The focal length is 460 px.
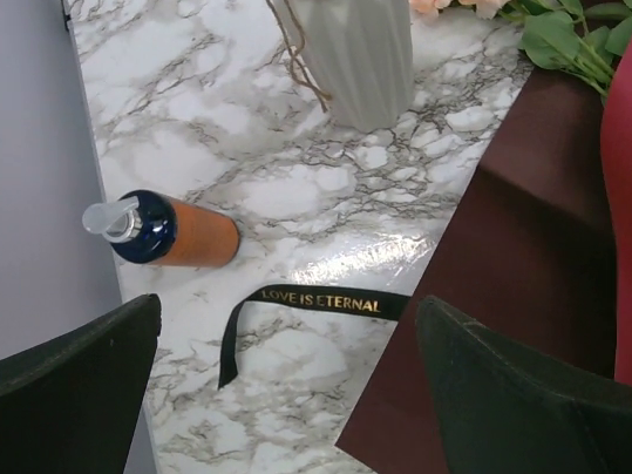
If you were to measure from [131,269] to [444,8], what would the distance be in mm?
406

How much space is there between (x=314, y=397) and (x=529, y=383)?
37.5cm

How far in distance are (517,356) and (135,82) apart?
1.686 ft

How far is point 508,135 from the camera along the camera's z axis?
411 mm

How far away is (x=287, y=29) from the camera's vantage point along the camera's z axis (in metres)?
0.28

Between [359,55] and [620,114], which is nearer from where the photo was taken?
[359,55]

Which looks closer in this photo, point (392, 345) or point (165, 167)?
point (392, 345)

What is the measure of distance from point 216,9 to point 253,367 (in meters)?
0.38

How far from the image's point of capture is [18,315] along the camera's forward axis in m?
0.39

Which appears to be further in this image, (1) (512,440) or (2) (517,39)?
(2) (517,39)

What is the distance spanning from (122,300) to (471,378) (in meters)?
0.47

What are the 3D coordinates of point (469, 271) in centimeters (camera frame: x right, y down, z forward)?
(13.5, 3.1, 40.6)

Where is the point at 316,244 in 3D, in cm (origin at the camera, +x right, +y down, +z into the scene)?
(0.0, 0.7, 44.2)

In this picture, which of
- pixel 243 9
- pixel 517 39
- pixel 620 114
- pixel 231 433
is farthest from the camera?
pixel 243 9

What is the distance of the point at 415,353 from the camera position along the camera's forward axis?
16.21 inches

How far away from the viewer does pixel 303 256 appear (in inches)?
17.47

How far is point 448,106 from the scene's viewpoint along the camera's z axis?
42.6 cm

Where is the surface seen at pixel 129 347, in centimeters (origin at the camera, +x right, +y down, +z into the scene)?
(-5.1, 3.0, 12.3)

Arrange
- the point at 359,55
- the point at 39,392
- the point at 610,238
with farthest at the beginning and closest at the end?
the point at 610,238 → the point at 359,55 → the point at 39,392

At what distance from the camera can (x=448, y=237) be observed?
1.354 feet

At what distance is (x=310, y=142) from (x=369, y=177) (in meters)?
0.07

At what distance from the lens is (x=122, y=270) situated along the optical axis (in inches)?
19.16

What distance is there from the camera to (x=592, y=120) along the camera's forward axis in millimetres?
396
